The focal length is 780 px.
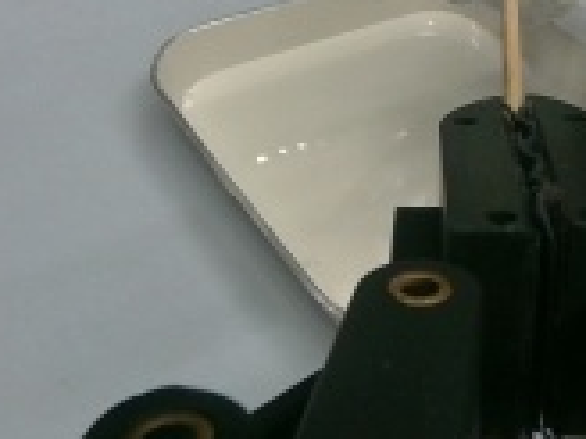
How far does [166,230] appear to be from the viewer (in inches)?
9.59

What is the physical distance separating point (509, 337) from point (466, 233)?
0.01m

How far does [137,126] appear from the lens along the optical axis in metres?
0.28

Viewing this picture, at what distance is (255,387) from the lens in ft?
0.68

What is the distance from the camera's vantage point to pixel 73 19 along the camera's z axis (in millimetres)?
316

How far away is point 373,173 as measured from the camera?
0.26 meters

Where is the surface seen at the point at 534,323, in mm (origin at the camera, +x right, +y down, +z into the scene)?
(25, 11, 78)

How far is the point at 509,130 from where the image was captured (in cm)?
9.5

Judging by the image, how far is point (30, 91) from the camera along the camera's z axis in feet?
0.94

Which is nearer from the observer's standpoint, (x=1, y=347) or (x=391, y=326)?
(x=391, y=326)

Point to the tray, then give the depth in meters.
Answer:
(273, 130), 0.272 meters

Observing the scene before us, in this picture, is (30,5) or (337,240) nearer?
(337,240)

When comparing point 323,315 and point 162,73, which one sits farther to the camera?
point 162,73

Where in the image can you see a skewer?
(509, 33)

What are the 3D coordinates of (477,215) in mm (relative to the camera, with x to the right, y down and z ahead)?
(19, 0, 78)

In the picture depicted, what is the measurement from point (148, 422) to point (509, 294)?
0.116 feet

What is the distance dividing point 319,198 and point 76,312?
7.7 centimetres

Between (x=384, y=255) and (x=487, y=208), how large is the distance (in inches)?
6.14

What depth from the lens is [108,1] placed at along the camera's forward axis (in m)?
0.33
